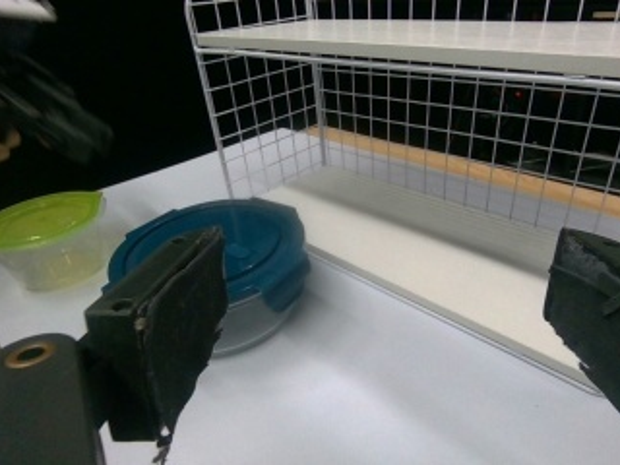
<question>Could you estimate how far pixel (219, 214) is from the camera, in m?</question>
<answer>0.366</answer>
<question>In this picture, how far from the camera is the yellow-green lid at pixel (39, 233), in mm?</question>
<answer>397</answer>
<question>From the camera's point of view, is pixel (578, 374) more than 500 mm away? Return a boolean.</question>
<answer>false</answer>
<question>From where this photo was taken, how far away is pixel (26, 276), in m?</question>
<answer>0.403</answer>
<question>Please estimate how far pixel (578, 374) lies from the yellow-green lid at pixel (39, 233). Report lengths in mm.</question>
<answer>447</answer>
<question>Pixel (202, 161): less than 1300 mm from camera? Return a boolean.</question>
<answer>true</answer>
